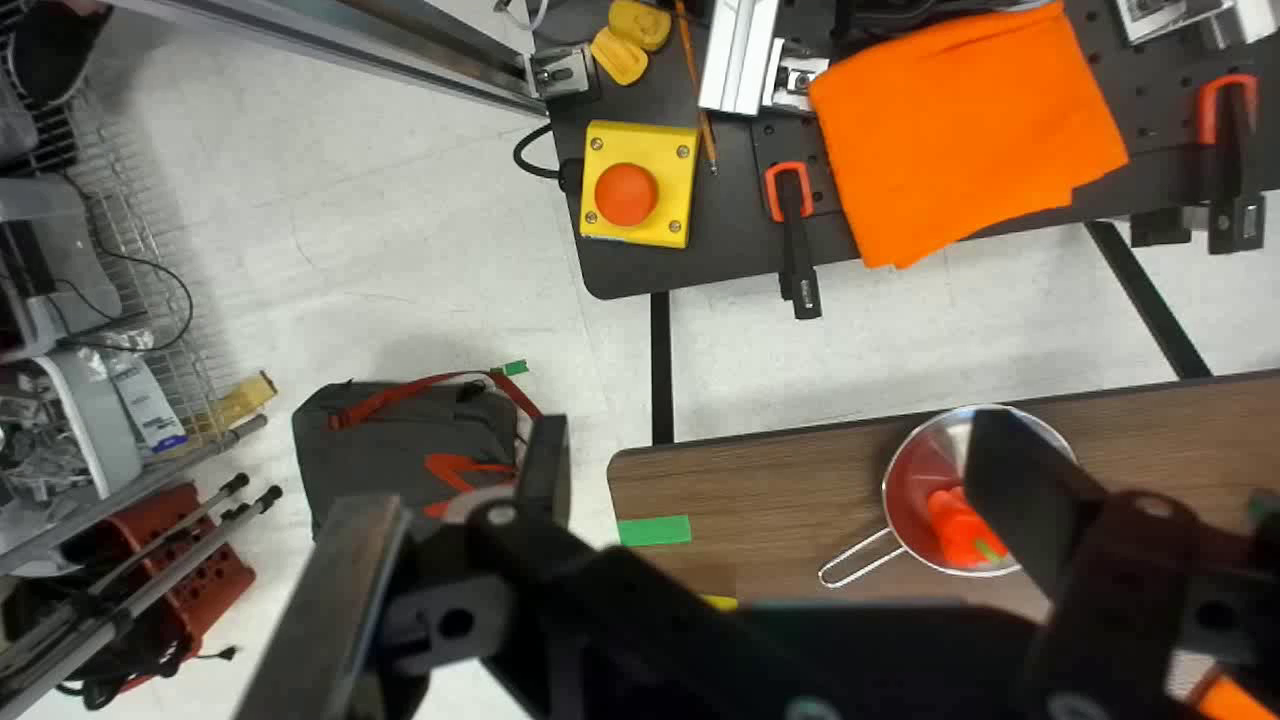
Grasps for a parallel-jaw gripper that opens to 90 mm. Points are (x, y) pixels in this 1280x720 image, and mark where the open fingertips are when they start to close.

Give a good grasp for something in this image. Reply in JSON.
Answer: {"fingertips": [[769, 244], [821, 237]]}

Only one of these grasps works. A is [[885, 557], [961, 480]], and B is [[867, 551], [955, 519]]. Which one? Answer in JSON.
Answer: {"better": "A", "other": "finger_hits_object"}

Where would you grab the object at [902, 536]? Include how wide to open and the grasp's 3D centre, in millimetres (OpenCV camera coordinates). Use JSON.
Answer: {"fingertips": [[877, 529], [969, 498]], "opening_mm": 71, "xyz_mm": [214, 116, 559]}

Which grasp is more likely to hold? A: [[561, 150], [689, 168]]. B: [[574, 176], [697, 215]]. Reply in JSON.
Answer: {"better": "B", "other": "slips"}

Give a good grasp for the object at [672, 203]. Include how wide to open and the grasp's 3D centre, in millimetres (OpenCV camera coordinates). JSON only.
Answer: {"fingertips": [[574, 178], [702, 192]], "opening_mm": 90, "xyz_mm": [-3, -122, 505]}

